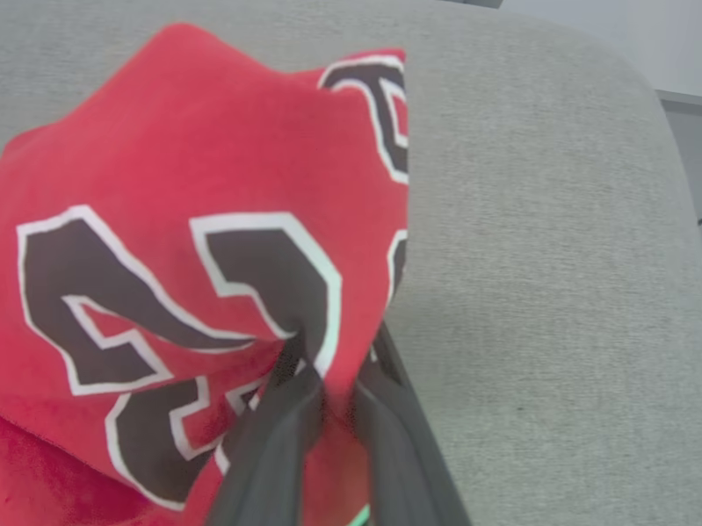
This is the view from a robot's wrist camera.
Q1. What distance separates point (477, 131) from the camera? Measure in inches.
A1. Around 10.5 inches

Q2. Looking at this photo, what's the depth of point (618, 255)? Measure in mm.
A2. Around 255 millimetres

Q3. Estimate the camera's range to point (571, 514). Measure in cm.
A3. Around 20.6 centimetres

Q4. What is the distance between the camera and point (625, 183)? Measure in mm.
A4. Around 275 millimetres

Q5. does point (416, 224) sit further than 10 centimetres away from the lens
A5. Yes

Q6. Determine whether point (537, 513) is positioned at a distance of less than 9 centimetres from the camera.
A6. No

